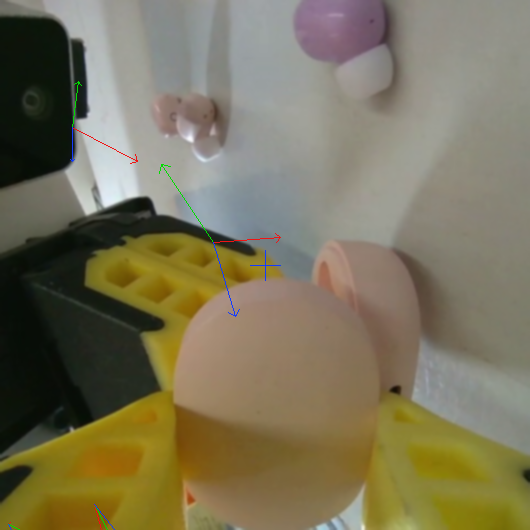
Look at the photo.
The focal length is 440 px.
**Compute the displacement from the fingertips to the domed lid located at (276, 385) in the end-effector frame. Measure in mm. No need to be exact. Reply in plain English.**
0 mm left, 18 mm up and 9 mm back in the gripper frame.

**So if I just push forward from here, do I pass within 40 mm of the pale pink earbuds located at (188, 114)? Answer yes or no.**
No.

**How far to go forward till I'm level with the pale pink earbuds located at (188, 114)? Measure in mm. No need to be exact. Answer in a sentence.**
The pale pink earbuds located at (188, 114) are 116 mm ahead.

